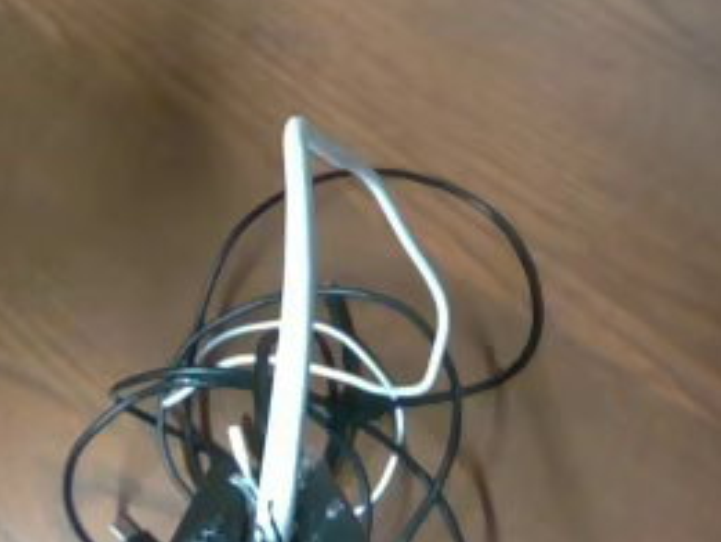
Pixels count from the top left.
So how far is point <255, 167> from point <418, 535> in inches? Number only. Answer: 9.1
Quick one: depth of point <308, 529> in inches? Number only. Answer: 3.0
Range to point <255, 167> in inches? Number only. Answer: 21.6
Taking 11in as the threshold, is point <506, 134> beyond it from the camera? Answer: Yep.
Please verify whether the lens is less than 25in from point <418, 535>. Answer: Yep.
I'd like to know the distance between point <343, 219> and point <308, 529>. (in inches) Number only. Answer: 18.2
